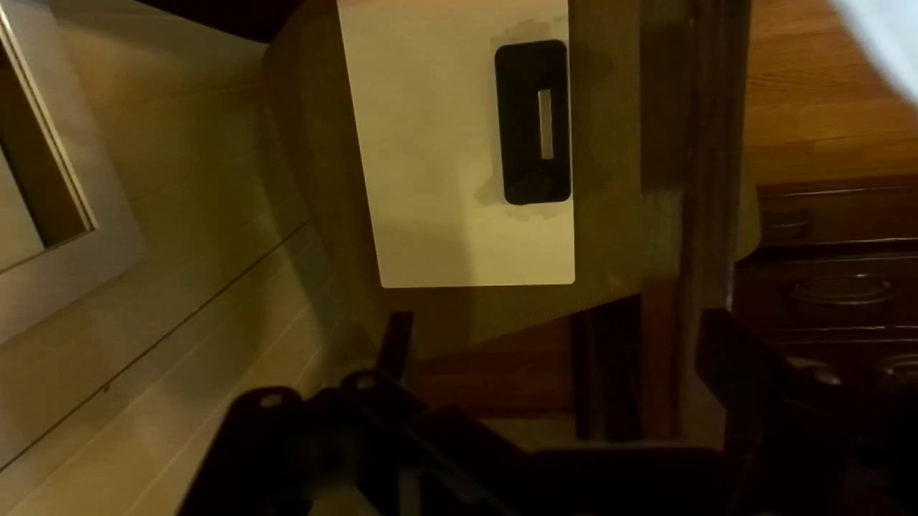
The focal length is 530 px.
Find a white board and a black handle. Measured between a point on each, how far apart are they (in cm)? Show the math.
White board: at (438, 157), depth ≈ 48.9 cm
Black handle: at (521, 129), depth ≈ 45.4 cm
Offset in the image plane ≈ 7.5 cm
Depth offset = 48.9 - 45.4 = 3.5 cm
Distance = sqrt(offset in the image plane^2 + depth offset^2) = sqrt(7.5^2 + 3.5^2) = 8.3 cm
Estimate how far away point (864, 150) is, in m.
0.870
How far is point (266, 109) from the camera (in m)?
0.729
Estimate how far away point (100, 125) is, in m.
0.459
